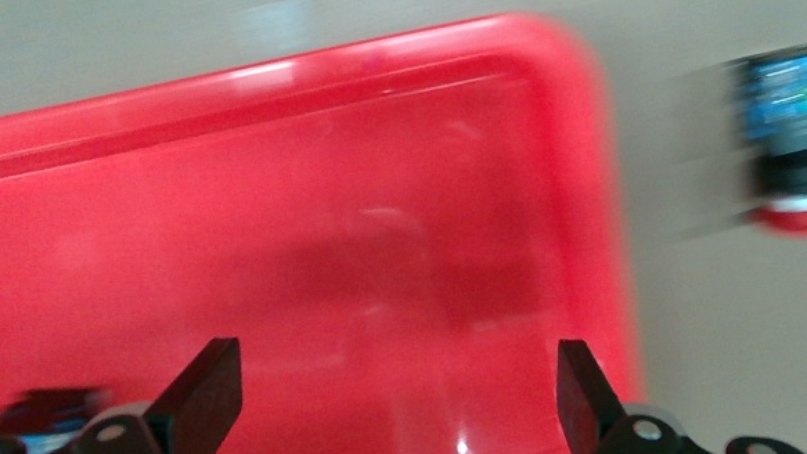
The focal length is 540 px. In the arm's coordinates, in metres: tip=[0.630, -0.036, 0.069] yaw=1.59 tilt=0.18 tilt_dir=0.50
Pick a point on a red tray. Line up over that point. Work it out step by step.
Red tray: at (382, 211)
Where the gripper would land: (397, 250)
Error right in the picture ~ -0.005 m
Error up in the picture ~ 0.018 m
Picture right, in the arm's axes = (cos(yaw), sin(yaw)) = (cos(1.59), sin(1.59)) = (-0.019, 1.000)
Picture up, in the arm's axes = (-sin(yaw), cos(yaw)) = (-1.000, -0.019)
Move = error right * picture right + error up * picture up = -0.005 * (-0.019, 1.000) + 0.018 * (-1.000, -0.019) = (-0.018, -0.005) m
New position = tip + move = (0.630, -0.036) + (-0.018, -0.005) = (0.612, -0.041) m
Distance to move = sqrt((-0.018)**2 + (-0.005)**2) = 0.019 m
Already lined up (within 0.02 m)? 0.019 < 0.02, so yes
